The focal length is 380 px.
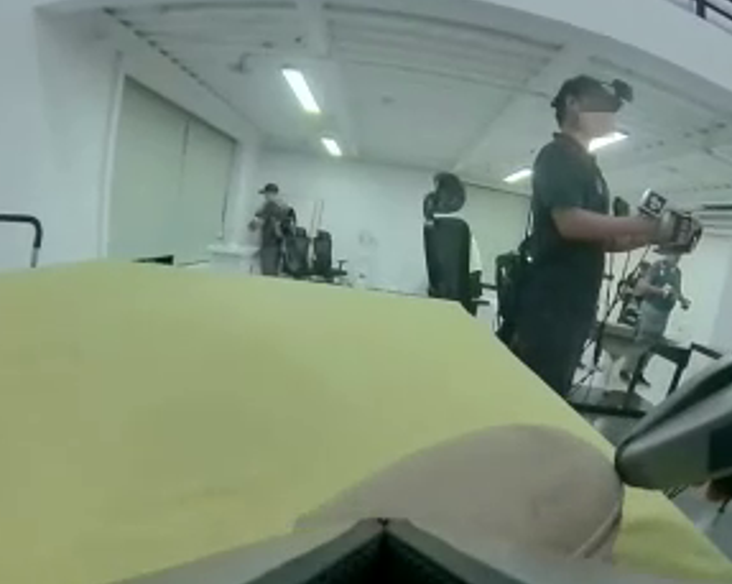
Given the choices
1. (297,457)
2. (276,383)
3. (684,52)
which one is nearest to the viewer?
(297,457)

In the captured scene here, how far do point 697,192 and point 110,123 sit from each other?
22.579 feet

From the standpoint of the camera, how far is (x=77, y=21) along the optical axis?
2.395 metres

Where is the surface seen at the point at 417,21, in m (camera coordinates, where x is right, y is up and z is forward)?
(0.368, 2.019, 2.575)

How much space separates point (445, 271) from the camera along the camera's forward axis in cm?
161.5

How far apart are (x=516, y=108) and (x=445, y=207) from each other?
9.684 feet

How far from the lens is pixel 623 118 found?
3.258m

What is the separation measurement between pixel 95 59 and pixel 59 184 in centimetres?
115.1

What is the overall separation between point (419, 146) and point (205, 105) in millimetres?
2924

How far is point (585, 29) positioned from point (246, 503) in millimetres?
2699

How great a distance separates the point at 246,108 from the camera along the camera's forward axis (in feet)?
17.487

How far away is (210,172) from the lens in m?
5.457

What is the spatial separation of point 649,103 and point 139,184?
508.5 cm

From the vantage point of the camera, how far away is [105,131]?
3088 millimetres

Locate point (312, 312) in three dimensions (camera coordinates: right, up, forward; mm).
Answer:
(-93, -35, 664)

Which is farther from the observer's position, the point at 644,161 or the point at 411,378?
the point at 644,161

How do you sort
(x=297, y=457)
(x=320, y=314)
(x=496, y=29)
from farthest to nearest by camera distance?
(x=496, y=29) → (x=320, y=314) → (x=297, y=457)

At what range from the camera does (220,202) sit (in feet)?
19.396

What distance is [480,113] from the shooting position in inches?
160.57

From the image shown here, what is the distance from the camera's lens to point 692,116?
266.4cm

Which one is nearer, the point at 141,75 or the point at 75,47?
the point at 75,47

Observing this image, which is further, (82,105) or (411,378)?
(82,105)

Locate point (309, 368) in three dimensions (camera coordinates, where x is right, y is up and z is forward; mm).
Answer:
(-60, -82, 404)
